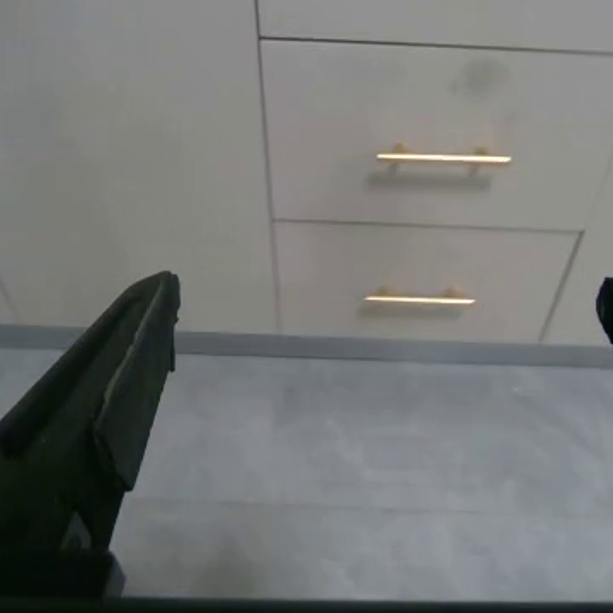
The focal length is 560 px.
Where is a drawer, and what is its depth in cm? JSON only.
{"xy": [360, 96], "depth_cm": 59.6}
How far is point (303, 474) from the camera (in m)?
0.799
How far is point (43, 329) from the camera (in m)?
0.877
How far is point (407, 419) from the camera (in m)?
0.863
